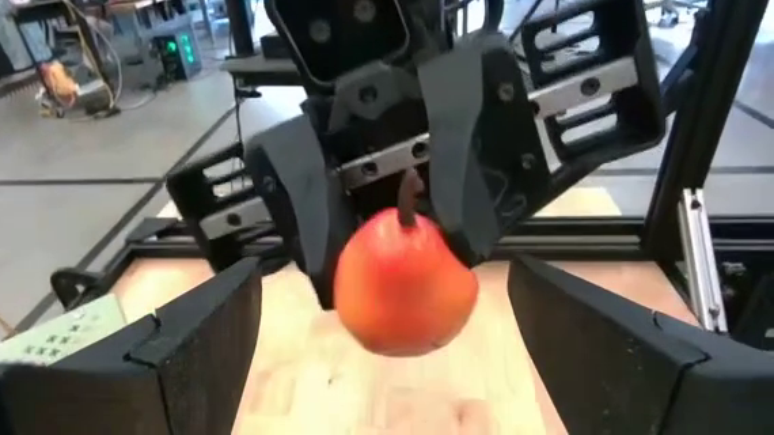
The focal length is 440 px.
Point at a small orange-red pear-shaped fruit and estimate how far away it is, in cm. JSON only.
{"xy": [403, 284], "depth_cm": 8.6}
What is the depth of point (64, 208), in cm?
272.3
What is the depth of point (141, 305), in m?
0.580
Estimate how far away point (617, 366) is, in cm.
7.0
